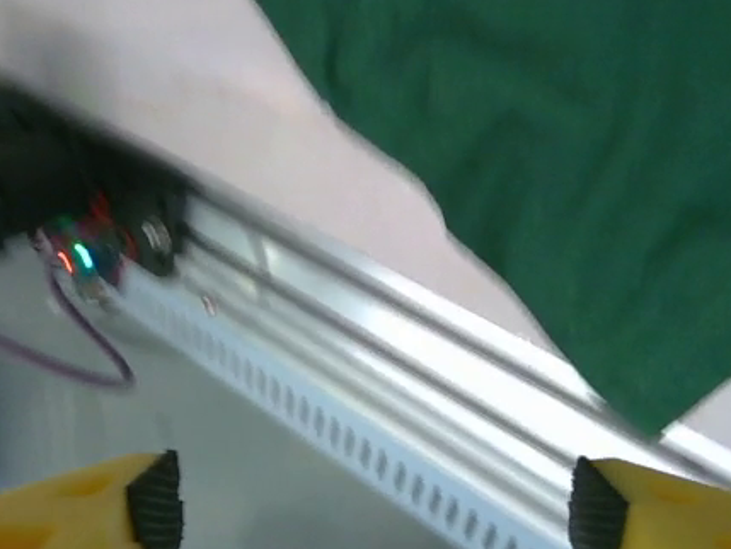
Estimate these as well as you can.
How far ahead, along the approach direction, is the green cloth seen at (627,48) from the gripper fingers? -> Roughly 6.2 inches
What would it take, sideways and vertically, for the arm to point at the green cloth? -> 3.2 inches to the right and 1.3 inches up
